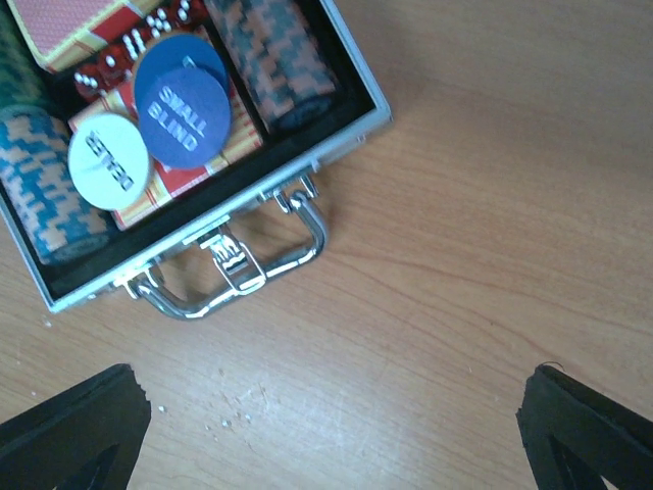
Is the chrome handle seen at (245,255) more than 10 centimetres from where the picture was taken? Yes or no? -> yes
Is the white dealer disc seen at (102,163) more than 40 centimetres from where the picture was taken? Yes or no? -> no
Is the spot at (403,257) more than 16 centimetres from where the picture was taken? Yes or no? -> yes
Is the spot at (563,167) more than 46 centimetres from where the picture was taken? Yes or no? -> no
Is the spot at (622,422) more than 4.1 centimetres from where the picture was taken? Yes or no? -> yes
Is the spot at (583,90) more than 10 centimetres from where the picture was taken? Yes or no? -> yes
